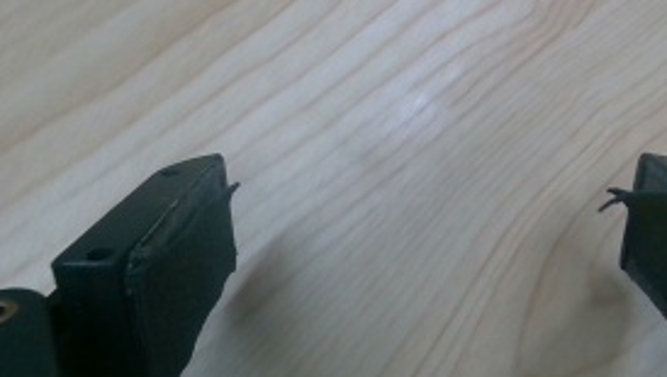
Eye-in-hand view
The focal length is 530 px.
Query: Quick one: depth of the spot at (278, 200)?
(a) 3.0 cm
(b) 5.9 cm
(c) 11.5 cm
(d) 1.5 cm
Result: c
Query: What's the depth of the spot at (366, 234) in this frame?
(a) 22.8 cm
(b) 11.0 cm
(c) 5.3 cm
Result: b
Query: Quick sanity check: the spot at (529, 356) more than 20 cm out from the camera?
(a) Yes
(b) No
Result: b
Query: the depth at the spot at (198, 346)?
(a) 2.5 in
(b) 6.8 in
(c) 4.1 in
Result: c
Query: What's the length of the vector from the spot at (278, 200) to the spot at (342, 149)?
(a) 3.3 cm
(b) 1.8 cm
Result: b
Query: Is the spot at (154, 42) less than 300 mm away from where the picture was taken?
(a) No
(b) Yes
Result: b
